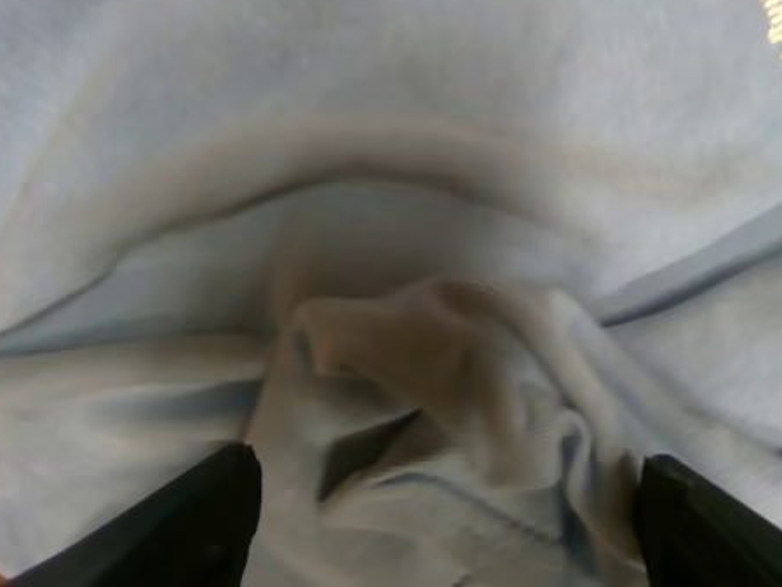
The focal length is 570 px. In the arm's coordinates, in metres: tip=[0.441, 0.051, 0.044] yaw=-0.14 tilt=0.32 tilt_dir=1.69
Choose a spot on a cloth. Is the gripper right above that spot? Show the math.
Cloth: at (673, 148)
Spot straight below the gripper: (465, 380)
Error right in the image ≈ 0.047 m
Error up in the image ≈ 0.057 m
Image right, in the arm's axes = (cos(yaw), sin(yaw)) = (cos(-0.14), sin(-0.14)) = (0.990, -0.140)
Image up, in the arm's axes = (-sin(yaw), cos(yaw)) = (0.140, 0.990)
Move = error right · image right + error up · image up = 0.047 · (0.990, -0.140) + 0.057 · (0.140, 0.990) = (0.055, 0.050) m
New position = tip + move = (0.441, 0.051) + (0.055, 0.050) = (0.496, 0.101) m
Distance to move = √(0.055² + 0.050²) = 0.074 m
Lined up (within 0.02 m)? 0.074 ≥ 0.02, so no
